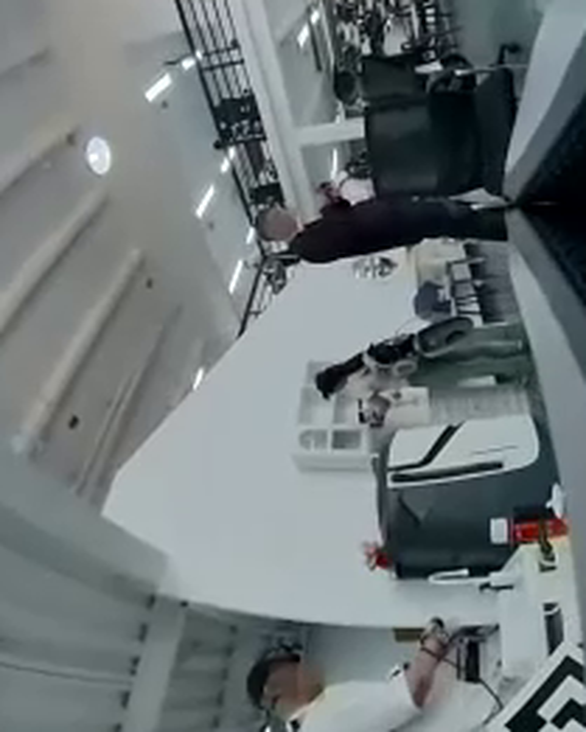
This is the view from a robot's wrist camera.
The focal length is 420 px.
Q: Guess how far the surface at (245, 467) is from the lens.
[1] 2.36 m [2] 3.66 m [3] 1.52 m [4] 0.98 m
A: 2
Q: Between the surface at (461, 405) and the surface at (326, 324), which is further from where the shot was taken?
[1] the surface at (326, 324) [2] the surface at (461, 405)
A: 1
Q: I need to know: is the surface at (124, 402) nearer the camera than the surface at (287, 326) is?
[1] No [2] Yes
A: 1
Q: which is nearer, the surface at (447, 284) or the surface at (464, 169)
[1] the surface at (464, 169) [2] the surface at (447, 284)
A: 1
